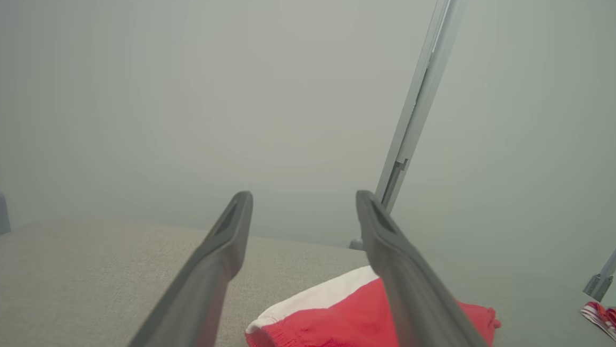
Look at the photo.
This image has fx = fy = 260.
Looking at this photo, is the spot at pixel x=201, y=11 or the spot at pixel x=601, y=232 farther from where the picture was taken?
a: the spot at pixel x=601, y=232 b: the spot at pixel x=201, y=11
a
need distance the spot at pixel x=481, y=74 to the spot at pixel x=51, y=214
a: 33.4 centimetres b: 18.1 centimetres c: 114.0 centimetres d: 61.7 centimetres
c
What is the depth value of the spot at pixel x=481, y=74?
a: 36.4 centimetres b: 19.9 centimetres c: 66.7 centimetres d: 122.3 centimetres
c
